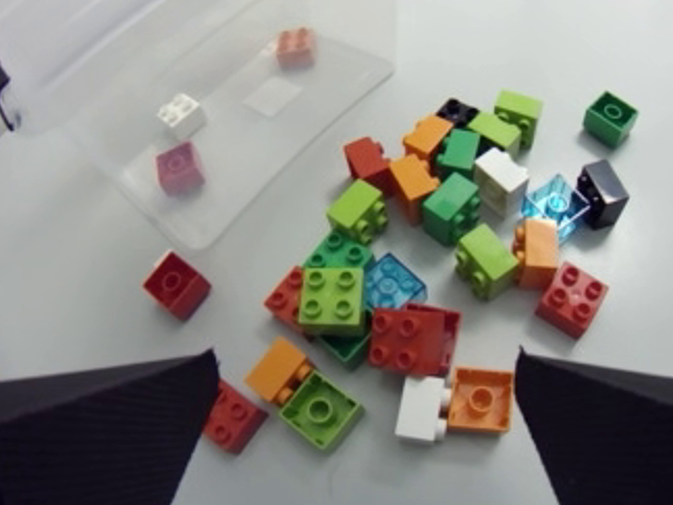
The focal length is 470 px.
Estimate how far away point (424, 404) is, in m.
0.22
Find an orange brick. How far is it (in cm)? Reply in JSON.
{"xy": [285, 368], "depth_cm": 23.6}
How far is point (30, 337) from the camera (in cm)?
30.2
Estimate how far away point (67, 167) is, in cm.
39.2
